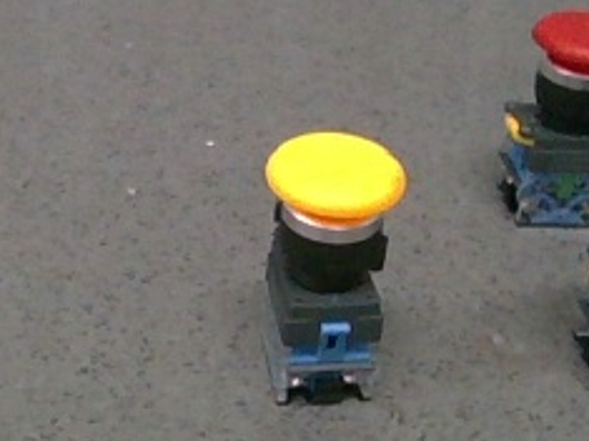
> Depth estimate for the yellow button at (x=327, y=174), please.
From the lens, the yellow button at (x=327, y=174) is about 27.4 centimetres away.
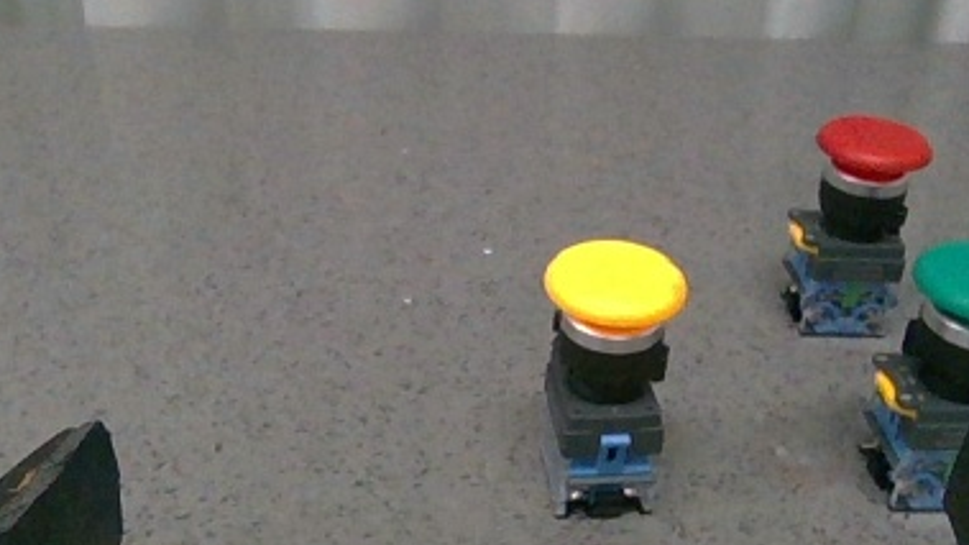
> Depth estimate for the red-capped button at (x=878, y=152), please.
From the lens, the red-capped button at (x=878, y=152) is about 34.8 centimetres away.
